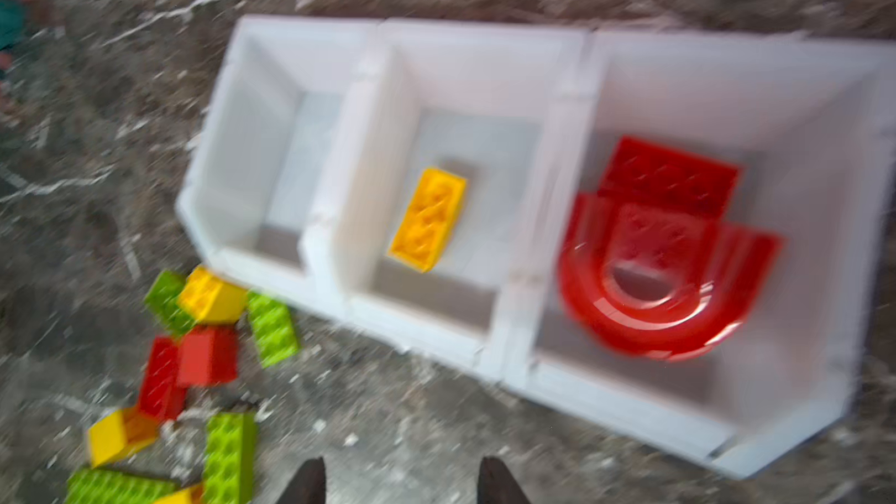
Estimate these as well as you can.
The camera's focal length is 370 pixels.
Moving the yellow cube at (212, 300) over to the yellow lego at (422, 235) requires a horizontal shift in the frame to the right.
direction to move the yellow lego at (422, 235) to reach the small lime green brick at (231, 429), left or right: left
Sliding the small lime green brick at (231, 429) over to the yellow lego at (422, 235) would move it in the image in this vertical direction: up.
